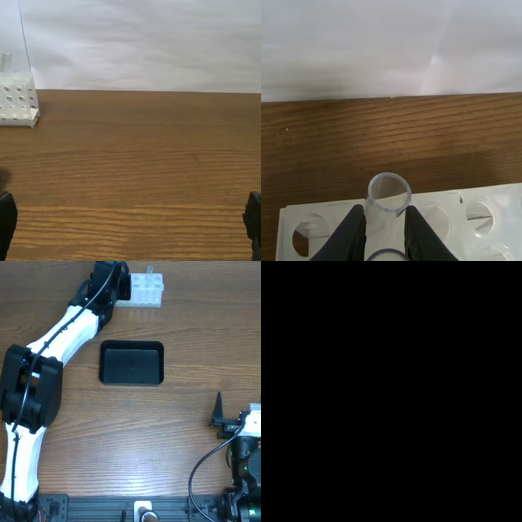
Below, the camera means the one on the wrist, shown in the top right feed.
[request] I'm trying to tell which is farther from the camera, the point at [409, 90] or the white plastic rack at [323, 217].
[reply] As for the point at [409, 90] and the white plastic rack at [323, 217], the farther away is the point at [409, 90].
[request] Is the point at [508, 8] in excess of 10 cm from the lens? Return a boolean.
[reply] True
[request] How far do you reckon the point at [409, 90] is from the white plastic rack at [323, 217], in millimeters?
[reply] The real-world distance between the point at [409, 90] and the white plastic rack at [323, 217] is approximately 197 mm.
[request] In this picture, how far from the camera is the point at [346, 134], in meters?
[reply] From the lens, the point at [346, 134] is about 0.251 m away.
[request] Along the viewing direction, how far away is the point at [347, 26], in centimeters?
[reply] The distance between the lens and the point at [347, 26] is 20.3 cm.
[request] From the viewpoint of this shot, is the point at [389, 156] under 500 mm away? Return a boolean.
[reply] True
